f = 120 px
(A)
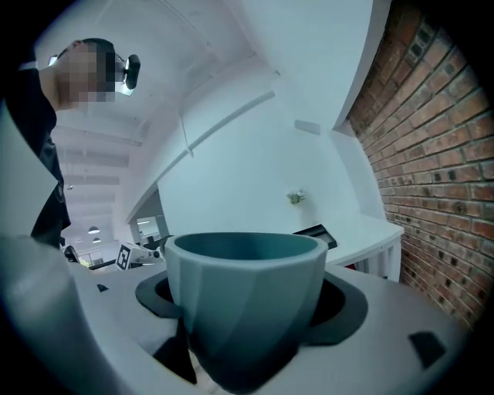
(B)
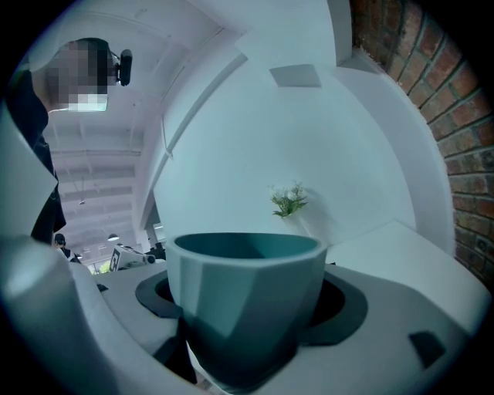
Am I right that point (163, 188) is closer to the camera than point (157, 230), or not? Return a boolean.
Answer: True
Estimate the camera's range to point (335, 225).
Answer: Point (335, 225) sits about 0.44 m away.
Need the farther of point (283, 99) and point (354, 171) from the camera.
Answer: The farther one is point (283, 99).
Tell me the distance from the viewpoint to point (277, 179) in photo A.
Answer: Close to 1.02 m.
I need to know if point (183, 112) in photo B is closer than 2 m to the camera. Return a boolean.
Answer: True
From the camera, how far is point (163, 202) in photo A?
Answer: Approximately 1.73 m.
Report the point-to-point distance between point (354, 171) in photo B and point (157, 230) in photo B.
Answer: Somewhere around 5.95 m.
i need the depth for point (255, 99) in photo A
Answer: Roughly 1.01 m from the viewpoint.
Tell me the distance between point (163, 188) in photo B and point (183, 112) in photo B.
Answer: Straight line: 1.00 m.
